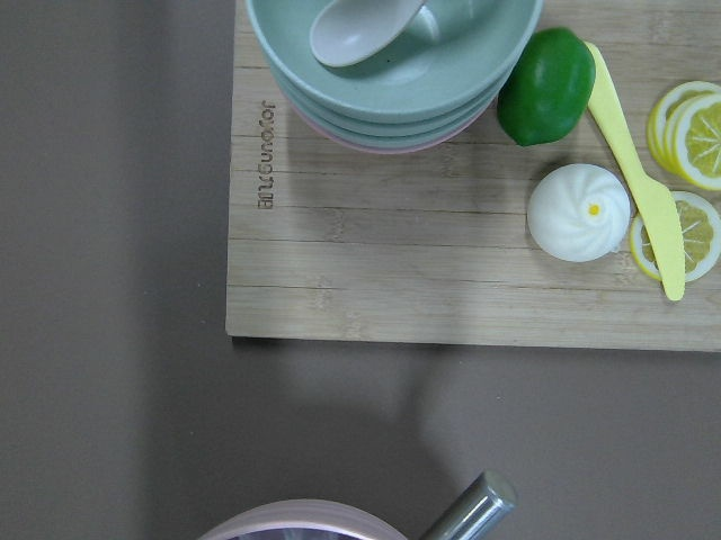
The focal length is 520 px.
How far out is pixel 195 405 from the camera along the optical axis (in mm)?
355

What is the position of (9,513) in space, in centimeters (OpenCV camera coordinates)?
(-24.5, 17.1, 36.0)

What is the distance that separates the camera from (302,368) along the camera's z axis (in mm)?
352

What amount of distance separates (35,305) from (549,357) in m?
0.350

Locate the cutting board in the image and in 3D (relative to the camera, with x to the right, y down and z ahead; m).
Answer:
(428, 282), at (0.043, 0.010, 0.338)

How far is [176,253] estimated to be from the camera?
1.160 ft

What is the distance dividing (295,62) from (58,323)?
24.5 centimetres

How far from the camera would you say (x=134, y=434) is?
0.356 meters

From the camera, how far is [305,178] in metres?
0.337

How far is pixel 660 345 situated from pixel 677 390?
0.112ft

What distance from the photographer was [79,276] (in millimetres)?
356

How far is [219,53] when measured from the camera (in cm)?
35.1

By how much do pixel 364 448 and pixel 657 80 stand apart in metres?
0.309

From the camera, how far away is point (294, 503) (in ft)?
1.023

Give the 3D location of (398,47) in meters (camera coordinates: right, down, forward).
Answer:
(0.020, -0.121, 0.285)
